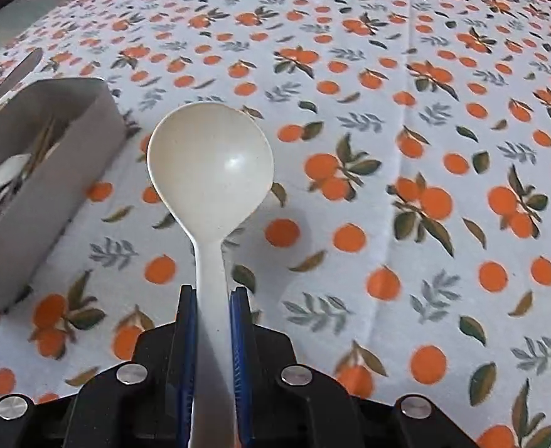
depth of the surface at [454, 197] 9.9 inches
For this image, determine the depth of the surface at [222, 303]. 4.8 inches
What distance is the surface at [224, 425] from the camera at? 3.7 inches
Which sits closer to the camera, the surface at [79, 425] or the surface at [377, 218], in this frame? the surface at [79, 425]
Quick one: depth of the surface at [118, 49]? 17.3 inches
